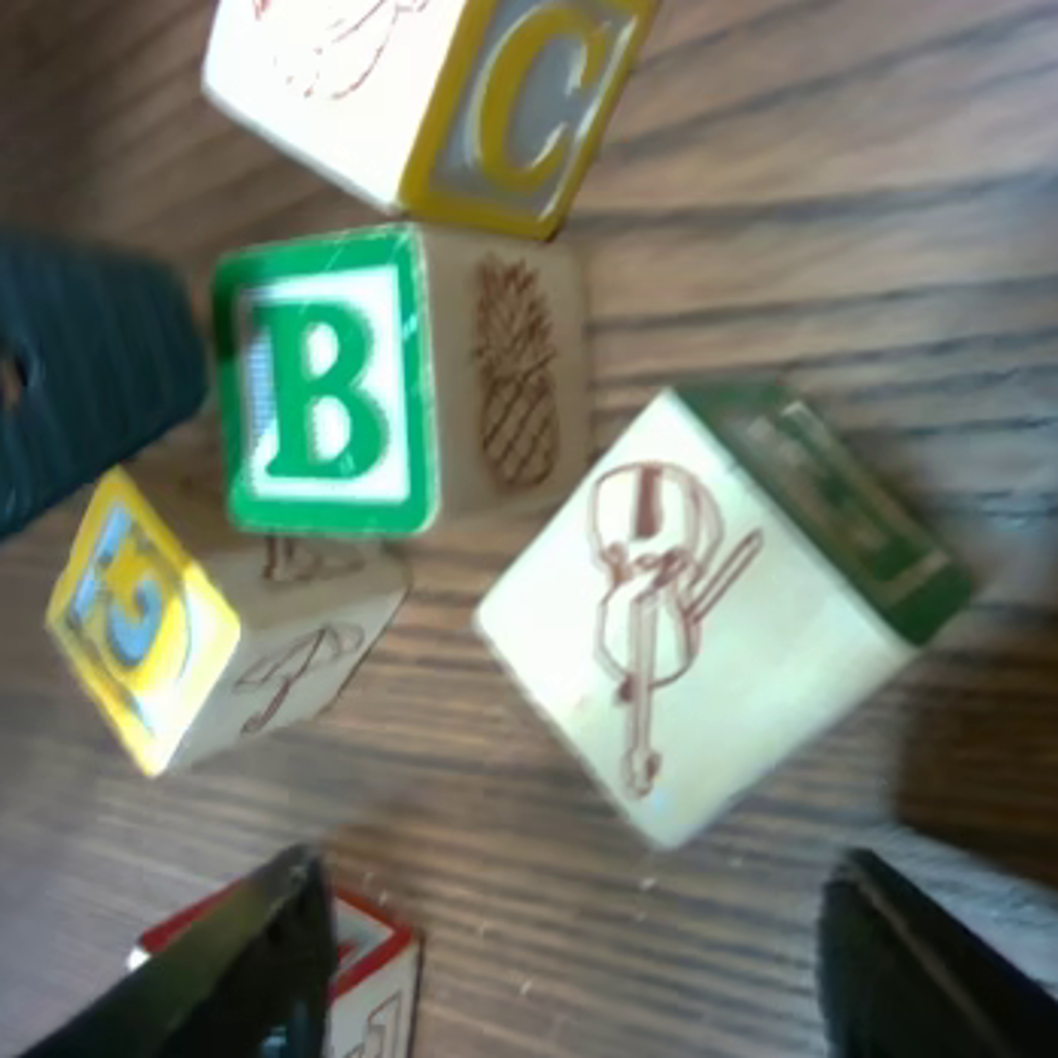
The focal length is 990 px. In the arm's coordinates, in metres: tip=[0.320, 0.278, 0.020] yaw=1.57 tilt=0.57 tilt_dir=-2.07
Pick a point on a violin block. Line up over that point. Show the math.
Violin block: at (734, 588)
Where the gripper would land: (689, 794)
Offset right in the image ≈ 0.016 m
Offset up in the image ≈ 0.033 m
Image right, in the arm's axes = (cos(yaw), sin(yaw)) = (cos(1.57), sin(1.57)) = (0.001, 1.000)
Image up, in the arm's axes = (-sin(yaw), cos(yaw)) = (-1.000, 0.001)
Move = offset right × image right + offset up × image up = 0.016 × (0.001, 1.000) + 0.033 × (-1.000, 0.001) = (-0.033, 0.016) m
Target = tip + move = (0.320, 0.278) + (-0.033, 0.016) = (0.287, 0.294) m
Length of the move = √((-0.033)² + 0.016²) = 0.037 m
Lined up before the move (within 0.02 m)? 0.037 ≥ 0.02, so no
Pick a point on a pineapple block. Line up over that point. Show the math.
Pineapple block: at (402, 329)
Where the gripper would land: (689, 794)
Offset right in the image ≈ -0.019 m
Offset up in the image ≈ 0.054 m
Image right, in the arm's axes = (cos(yaw), sin(yaw)) = (cos(1.57), sin(1.57)) = (0.001, 1.000)
Image up, in the arm's axes = (-sin(yaw), cos(yaw)) = (-1.000, 0.001)
Move = offset right × image right + offset up × image up = -0.019 × (0.001, 1.000) + 0.054 × (-1.000, 0.001) = (-0.054, -0.019) m
Target = tip + move = (0.320, 0.278) + (-0.054, -0.019) = (0.266, 0.259) m
Length of the move = √((-0.054)² + (-0.019)²) = 0.057 m
Lined up before the move (within 0.02 m)? 0.057 ≥ 0.02, so no
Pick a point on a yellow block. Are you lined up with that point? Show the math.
Yellow block: at (144, 624)
Where the gripper would land: (689, 794)
Offset right in the image ≈ -0.060 m
Offset up in the image ≈ 0.020 m
Image right, in the arm's axes = (cos(yaw), sin(yaw)) = (cos(1.57), sin(1.57)) = (0.001, 1.000)
Image up, in the arm's axes = (-sin(yaw), cos(yaw)) = (-1.000, 0.001)
Move = offset right × image right + offset up × image up = -0.060 × (0.001, 1.000) + 0.020 × (-1.000, 0.001) = (-0.020, -0.060) m
Target = tip + move = (0.320, 0.278) + (-0.020, -0.060) = (0.300, 0.218) m
Length of the move = √((-0.020)² + (-0.060)²) = 0.063 m
Lined up (within 0.02 m)? 0.063 ≥ 0.02, so no
